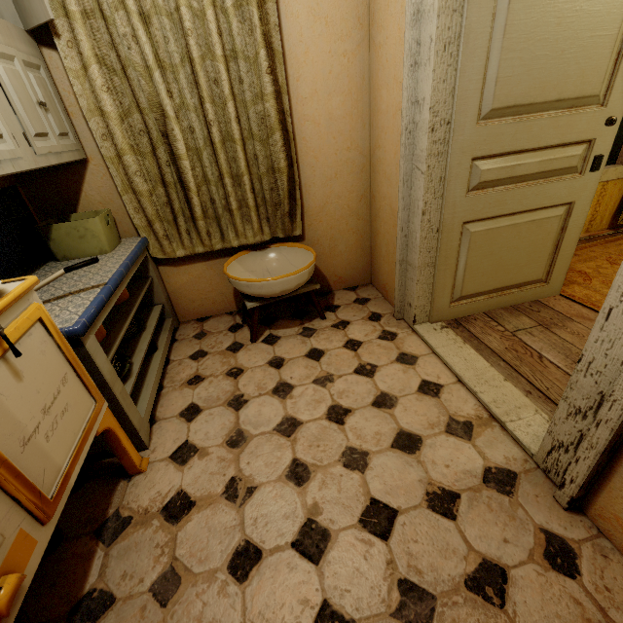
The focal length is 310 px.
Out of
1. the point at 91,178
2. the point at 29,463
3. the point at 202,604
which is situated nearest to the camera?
the point at 29,463

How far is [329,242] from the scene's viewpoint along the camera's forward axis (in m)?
2.74

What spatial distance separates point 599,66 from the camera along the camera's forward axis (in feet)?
5.47

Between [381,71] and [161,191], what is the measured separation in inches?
65.8

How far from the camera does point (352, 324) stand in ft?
8.11

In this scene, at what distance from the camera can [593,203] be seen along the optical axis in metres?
3.17

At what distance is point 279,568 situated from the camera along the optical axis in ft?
3.85

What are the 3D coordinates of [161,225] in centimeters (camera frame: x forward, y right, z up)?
(229, -110, 63)

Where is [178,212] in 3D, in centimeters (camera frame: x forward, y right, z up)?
(227, -97, 72)

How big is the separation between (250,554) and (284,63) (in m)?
2.71

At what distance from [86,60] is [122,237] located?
105 cm

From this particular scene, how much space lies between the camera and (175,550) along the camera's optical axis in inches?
49.6

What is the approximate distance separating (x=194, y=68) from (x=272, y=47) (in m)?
0.49

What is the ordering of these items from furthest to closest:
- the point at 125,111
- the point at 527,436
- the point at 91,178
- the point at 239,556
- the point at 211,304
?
the point at 211,304 → the point at 91,178 → the point at 125,111 → the point at 527,436 → the point at 239,556

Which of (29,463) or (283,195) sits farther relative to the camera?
(283,195)

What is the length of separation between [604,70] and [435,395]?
1.99 m

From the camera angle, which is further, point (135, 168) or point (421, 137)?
point (135, 168)

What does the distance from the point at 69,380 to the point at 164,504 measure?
0.72m

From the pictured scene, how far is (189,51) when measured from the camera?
6.00 feet

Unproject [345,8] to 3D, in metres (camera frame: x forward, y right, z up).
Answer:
(1.98, 0.21, 1.93)

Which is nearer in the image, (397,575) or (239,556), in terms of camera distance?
(397,575)

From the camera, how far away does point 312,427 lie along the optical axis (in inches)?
66.4

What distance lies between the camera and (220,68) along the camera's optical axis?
1.90m
